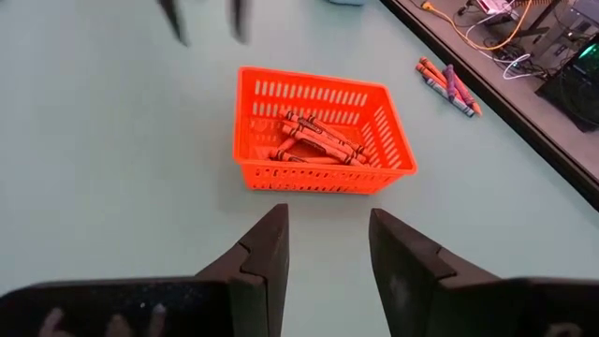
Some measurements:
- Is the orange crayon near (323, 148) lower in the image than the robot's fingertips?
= no
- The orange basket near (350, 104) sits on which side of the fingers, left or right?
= right
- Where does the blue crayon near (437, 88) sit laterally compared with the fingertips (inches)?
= 7.0 to the right
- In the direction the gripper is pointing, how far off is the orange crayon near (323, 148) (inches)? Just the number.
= 7.4
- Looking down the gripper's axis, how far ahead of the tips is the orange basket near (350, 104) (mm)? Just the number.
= 229
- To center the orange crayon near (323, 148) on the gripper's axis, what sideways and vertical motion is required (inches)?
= 0.3 to the right, then 1.1 down
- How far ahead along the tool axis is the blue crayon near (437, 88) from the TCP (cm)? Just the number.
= 34.2
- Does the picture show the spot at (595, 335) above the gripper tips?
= no
